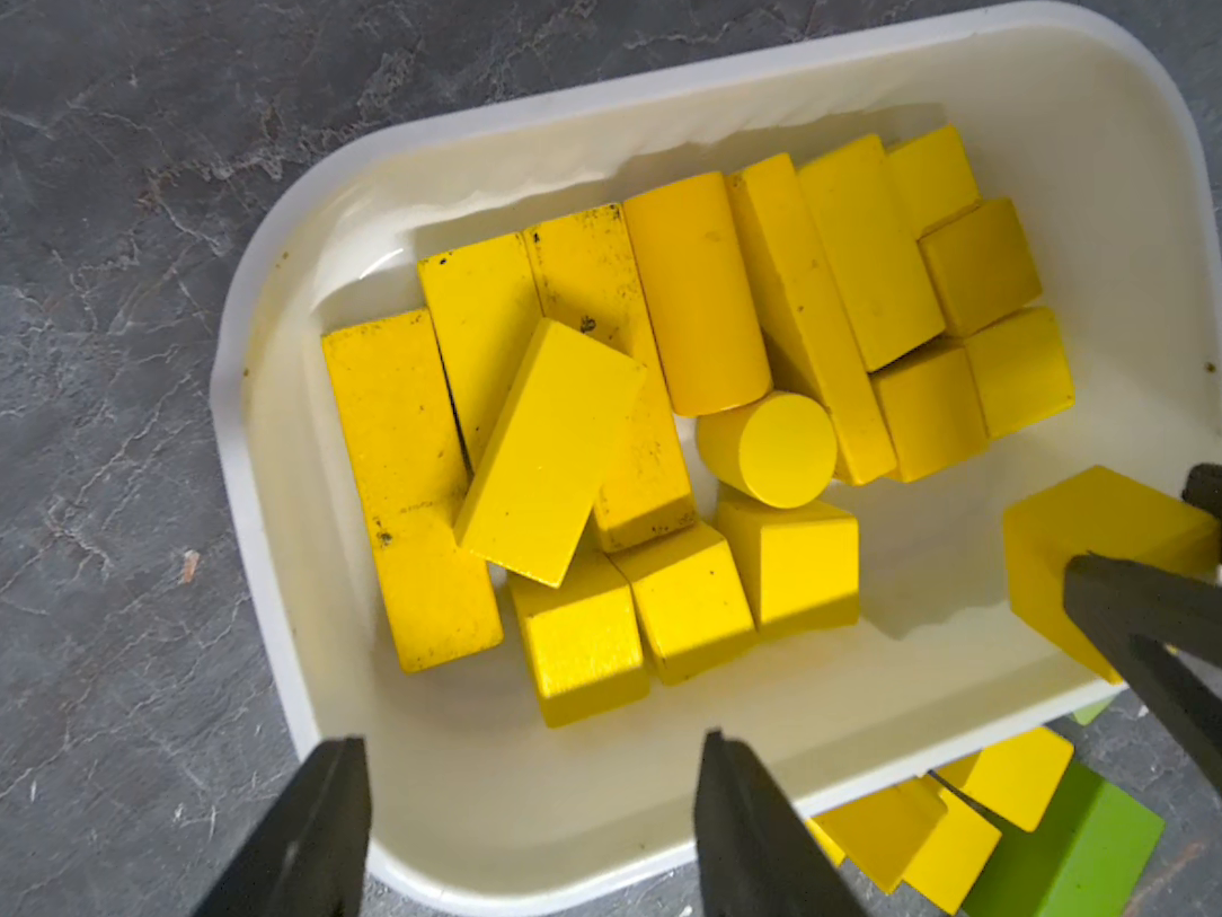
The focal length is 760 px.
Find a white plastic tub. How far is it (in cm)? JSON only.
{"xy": [520, 819], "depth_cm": 18.2}
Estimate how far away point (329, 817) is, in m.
0.080
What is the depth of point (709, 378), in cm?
20.9
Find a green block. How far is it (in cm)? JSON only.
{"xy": [1061, 875], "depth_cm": 23.6}
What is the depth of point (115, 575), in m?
0.208
